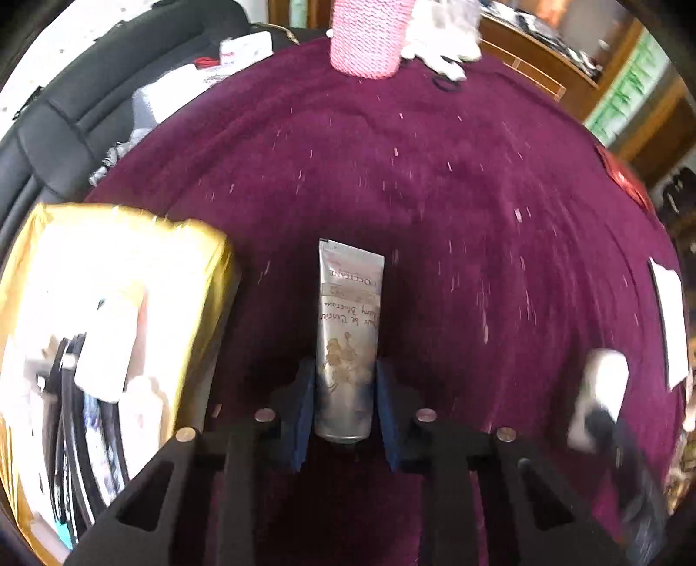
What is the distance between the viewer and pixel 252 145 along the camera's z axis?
16.4 cm

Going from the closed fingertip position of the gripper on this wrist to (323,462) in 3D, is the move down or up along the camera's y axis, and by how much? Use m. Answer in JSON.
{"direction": "down", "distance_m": 0.044}

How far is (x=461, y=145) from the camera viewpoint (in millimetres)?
186

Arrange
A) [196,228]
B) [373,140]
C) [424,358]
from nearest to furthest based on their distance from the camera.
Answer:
1. [196,228]
2. [424,358]
3. [373,140]

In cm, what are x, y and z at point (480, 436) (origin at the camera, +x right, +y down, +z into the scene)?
(4.2, 4.4, 6.7)

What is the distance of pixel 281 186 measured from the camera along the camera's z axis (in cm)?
15.3

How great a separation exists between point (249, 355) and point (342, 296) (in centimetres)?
5.3

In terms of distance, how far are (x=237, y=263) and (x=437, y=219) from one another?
120mm

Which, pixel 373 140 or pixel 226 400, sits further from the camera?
pixel 373 140

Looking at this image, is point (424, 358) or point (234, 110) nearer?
point (424, 358)

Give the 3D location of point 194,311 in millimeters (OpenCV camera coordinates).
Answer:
(-56, 7, 88)

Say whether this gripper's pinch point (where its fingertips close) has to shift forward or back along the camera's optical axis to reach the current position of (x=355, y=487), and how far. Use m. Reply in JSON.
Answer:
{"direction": "back", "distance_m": 0.027}

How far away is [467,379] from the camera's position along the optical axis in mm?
125

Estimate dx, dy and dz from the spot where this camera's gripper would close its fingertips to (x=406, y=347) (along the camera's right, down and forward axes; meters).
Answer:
(0.030, -0.008, -0.002)

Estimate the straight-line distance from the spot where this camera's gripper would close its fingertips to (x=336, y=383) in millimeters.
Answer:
25

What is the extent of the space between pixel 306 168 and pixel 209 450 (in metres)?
0.16

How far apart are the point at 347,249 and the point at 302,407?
7.7 cm

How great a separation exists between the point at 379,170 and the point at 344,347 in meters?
0.12

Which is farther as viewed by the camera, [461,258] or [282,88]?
[282,88]

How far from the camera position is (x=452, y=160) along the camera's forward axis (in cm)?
17.6

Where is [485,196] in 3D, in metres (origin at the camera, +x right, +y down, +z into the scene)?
(0.102, -0.071, 0.168)

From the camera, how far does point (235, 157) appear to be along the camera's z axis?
15.9 centimetres

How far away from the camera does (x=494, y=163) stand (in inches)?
7.23

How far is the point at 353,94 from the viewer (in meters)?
0.20

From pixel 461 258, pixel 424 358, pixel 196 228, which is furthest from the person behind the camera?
pixel 461 258

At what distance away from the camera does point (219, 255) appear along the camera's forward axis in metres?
0.10

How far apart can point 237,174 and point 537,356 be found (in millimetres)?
225
